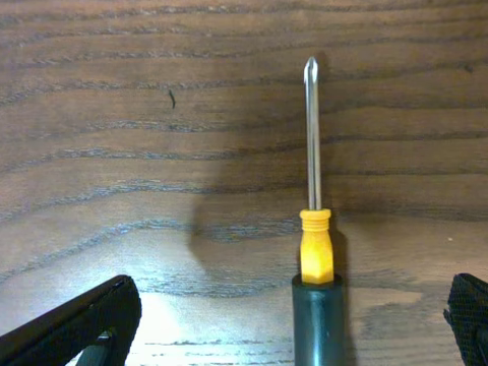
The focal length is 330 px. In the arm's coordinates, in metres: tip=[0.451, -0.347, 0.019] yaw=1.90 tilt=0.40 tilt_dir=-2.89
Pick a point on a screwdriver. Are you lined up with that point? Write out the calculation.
Screwdriver: pixel (318, 315)
Where the gripper would land: (285, 274)
Error right in the image ≈ 0.011 m
Error up in the image ≈ -0.009 m
Image right, in the arm's axes = (cos(yaw), sin(yaw)) = (cos(1.90), sin(1.90)) = (-0.323, 0.946)
Image up, in the arm's axes = (-sin(yaw), cos(yaw)) = (-0.946, -0.323)
Move = error right · image right + error up · image up = 0.011 · (-0.323, 0.946) + (-0.009) · (-0.946, -0.323) = (0.005, 0.013) m
Goal = tip + move = (0.451, -0.347) + (0.005, 0.013) = (0.456, -0.334) m
Distance to move = √(0.005² + 0.013²) = 0.014 m
Lined up (within 0.02 m)? 0.014 < 0.02, so yes
